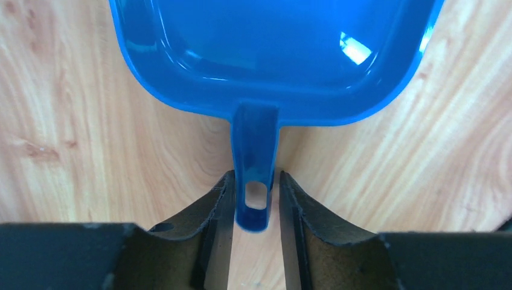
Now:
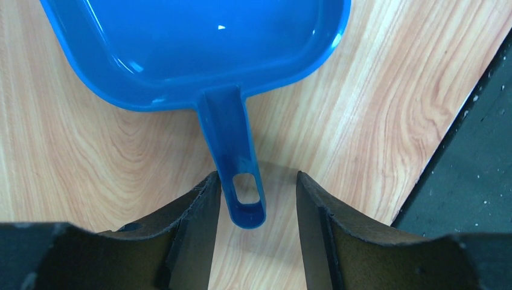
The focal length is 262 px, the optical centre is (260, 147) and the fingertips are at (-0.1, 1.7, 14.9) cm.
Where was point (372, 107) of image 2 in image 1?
[469, 142]
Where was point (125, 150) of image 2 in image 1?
[205, 165]
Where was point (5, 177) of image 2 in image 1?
[103, 178]
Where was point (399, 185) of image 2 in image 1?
[484, 220]
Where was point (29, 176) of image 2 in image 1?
[122, 180]
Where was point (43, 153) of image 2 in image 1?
[134, 163]
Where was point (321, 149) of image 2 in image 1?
[402, 179]
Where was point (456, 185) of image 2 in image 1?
out of view
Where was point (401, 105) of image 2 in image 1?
[505, 142]
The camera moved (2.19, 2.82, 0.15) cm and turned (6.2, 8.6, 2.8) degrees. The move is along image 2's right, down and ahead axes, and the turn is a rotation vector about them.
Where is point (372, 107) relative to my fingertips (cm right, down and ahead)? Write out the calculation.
Match in image 1: (469, 142)
Lens distortion: small
Without the rotation = (469, 142) rotated by (-6.2, -8.6, -2.8) degrees = (412, 161)
Disparity in y = 161 - 107 = 54 px
Pixels from centre = 161 - 147 = 14 px
Depth = (focal length × move down - pixels from centre × move ahead) / disparity = (262 × 2.82 - 14 × 0.15) / 54 = (738.84 - 2.1) / 54 = 736.74 / 54 = 13.6 cm
Right of the camera = (x - centre x) × depth / focal length = (372 - 260) × 13.6 / 262 = 5.8 cm
Down from the camera = (y - centre y) × depth / focal length = (107 - 147) × 13.6 / 262 = -2.1 cm
From the fingertips = (right, down, depth) - fingertips = (5.8, -2.1, 13.6) - (-0.1, 1.7, 14.9) = (5.9, -3.8, -1.3) cm
Would the fingertips close on that exact spot? no
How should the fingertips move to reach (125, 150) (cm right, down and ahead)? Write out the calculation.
Match in image 1: (205, 165)
Lens distortion: small
Without the rotation = (205, 165) rotated by (-6.2, -8.6, -2.8) degrees = (163, 199)
Disparity in y = 199 - 150 = 49 px
Pixels from centre = 199 - 147 = 52 px
Depth = (focal length × move down - pixels from centre × move ahead) / disparity = (262 × 2.82 - 52 × 0.15) / 49 = (738.84 - 7.8) / 49 = 731.04 / 49 = 14.9 cm
Right of the camera = (x - centre x) × depth / focal length = (125 - 260) × 14.9 / 262 = -7.7 cm
Down from the camera = (y - centre y) × depth / focal length = (150 - 147) × 14.9 / 262 = 0.2 cm
From the fingertips = (right, down, depth) - fingertips = (-7.7, 0.2, 14.9) - (-0.1, 1.7, 14.9) = (-7.6, -1.5, 0.0) cm
Would the fingertips close on that exact spot? no
